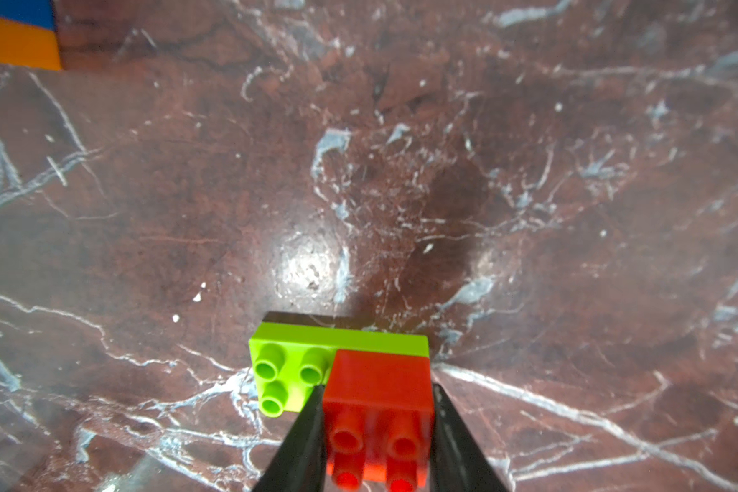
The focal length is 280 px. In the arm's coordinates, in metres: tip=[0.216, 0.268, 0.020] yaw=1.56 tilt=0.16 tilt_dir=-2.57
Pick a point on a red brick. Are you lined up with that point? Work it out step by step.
Red brick: at (380, 376)
Where the gripper would land: (377, 397)
Offset right in the picture ≈ 0.002 m
Offset up in the picture ≈ 0.011 m
Picture right, in the arm's axes = (cos(yaw), sin(yaw)) = (cos(1.56), sin(1.56)) = (0.011, 1.000)
Picture up, in the arm's axes = (-sin(yaw), cos(yaw)) = (-1.000, 0.011)
Move = offset right · picture right + offset up · picture up = 0.002 · (0.011, 1.000) + 0.011 · (-1.000, 0.011) = (-0.011, 0.002) m
New position = tip + move = (0.216, 0.268) + (-0.011, 0.002) = (0.205, 0.270) m
Distance to move = √((-0.011)² + 0.002²) = 0.011 m
Lined up (within 0.02 m)? 0.011 < 0.02, so yes
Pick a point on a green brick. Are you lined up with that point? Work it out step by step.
Green brick: at (284, 358)
Where the gripper would land: (377, 397)
Offset right in the picture ≈ -0.034 m
Offset up in the picture ≈ 0.006 m
Picture right, in the arm's axes = (cos(yaw), sin(yaw)) = (cos(1.56), sin(1.56)) = (0.011, 1.000)
Picture up, in the arm's axes = (-sin(yaw), cos(yaw)) = (-1.000, 0.011)
Move = offset right · picture right + offset up · picture up = -0.034 · (0.011, 1.000) + 0.006 · (-1.000, 0.011) = (-0.006, -0.034) m
New position = tip + move = (0.216, 0.268) + (-0.006, -0.034) = (0.210, 0.234) m
Distance to move = √((-0.006)² + (-0.034)²) = 0.035 m
Lined up (within 0.02 m)? 0.035 ≥ 0.02, so no
